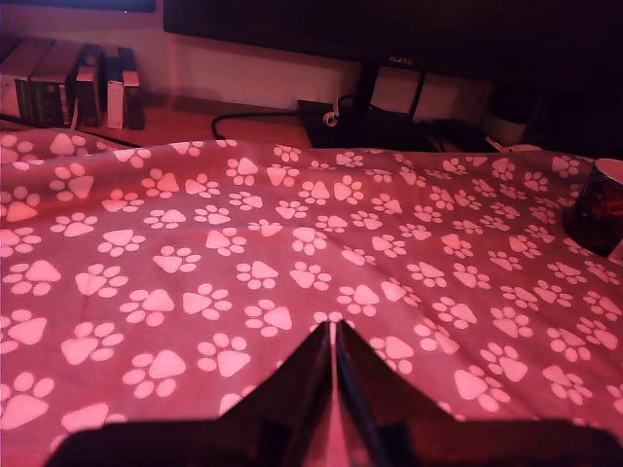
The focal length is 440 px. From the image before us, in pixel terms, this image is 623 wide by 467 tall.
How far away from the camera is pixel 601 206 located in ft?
1.45

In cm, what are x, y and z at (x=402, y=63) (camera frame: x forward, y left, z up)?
(53.1, -10.6, 21.0)

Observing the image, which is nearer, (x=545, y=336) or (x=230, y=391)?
(x=230, y=391)

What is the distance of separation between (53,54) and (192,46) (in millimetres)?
167

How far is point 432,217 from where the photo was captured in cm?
45.9

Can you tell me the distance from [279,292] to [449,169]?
32.1cm

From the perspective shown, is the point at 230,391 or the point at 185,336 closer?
the point at 230,391

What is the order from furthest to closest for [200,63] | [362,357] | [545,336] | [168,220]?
[200,63]
[168,220]
[545,336]
[362,357]

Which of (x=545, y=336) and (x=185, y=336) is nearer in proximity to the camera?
(x=185, y=336)

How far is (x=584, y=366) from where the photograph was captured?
320 millimetres

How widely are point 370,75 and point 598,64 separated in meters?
0.29

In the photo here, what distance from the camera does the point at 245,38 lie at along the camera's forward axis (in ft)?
1.60

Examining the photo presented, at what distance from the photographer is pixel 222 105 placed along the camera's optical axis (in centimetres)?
62.0

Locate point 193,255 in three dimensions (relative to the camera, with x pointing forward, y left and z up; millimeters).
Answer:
(339, 93, -14)

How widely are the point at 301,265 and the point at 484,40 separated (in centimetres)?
37.6

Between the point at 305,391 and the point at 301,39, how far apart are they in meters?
0.48

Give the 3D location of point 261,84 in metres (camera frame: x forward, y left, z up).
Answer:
(0.635, 0.076, 0.222)

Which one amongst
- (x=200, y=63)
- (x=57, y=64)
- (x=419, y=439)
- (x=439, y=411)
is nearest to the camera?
(x=419, y=439)

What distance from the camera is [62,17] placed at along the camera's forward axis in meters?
0.54

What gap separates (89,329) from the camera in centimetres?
26.7

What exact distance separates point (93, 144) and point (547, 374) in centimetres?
42.2

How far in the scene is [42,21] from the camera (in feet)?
1.77

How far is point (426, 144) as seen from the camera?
0.61 metres
